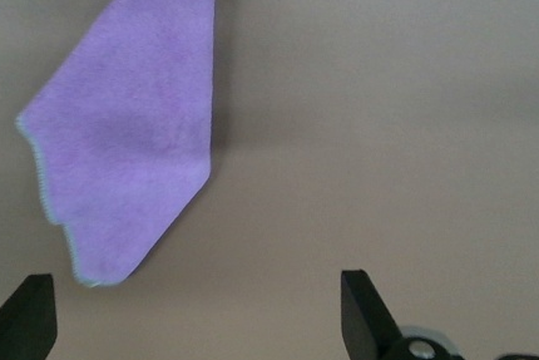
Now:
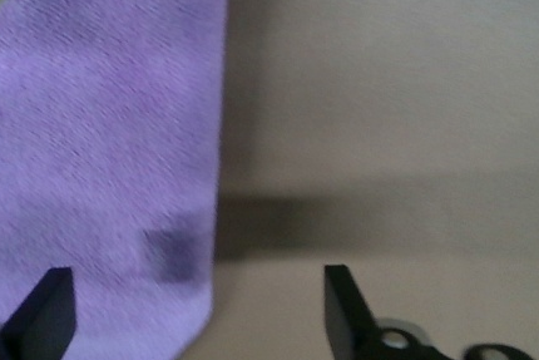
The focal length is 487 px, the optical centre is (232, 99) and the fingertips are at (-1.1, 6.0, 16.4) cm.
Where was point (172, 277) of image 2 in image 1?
[190, 147]
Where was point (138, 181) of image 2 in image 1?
[173, 97]
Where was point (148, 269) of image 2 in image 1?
[178, 143]
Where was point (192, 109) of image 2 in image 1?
[199, 59]
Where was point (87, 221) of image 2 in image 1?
[145, 121]
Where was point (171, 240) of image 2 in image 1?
[190, 126]
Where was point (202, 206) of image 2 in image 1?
[205, 108]
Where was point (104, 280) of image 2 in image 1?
[154, 152]
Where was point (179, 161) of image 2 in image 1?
[193, 85]
